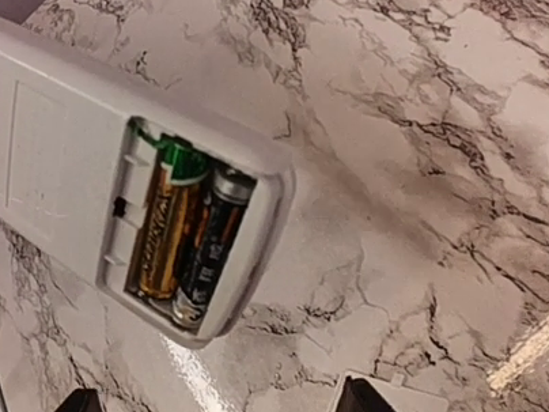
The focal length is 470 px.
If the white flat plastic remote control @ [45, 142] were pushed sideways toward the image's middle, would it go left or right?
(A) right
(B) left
A
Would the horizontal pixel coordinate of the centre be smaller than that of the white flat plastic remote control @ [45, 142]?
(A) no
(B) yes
A
